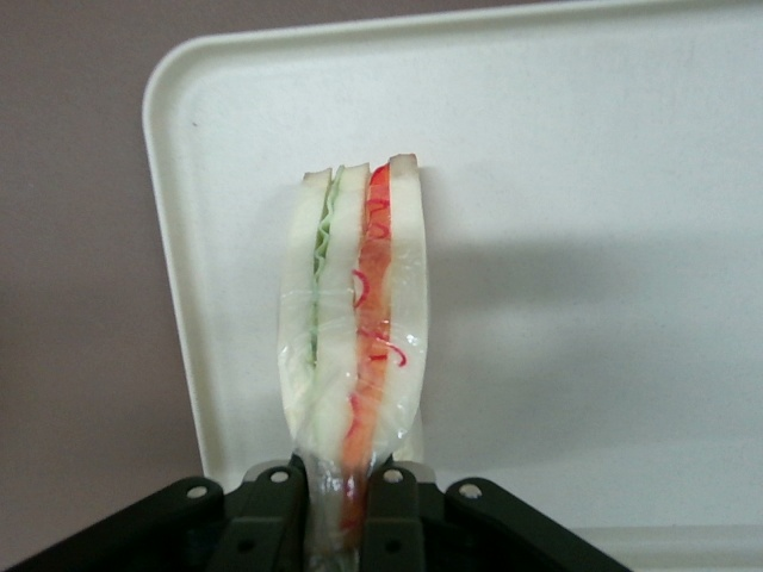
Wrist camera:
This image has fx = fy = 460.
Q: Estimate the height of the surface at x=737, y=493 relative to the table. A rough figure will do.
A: It's 0.00 m up.
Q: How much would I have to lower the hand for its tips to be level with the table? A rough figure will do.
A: The tips are 0.07 m up.
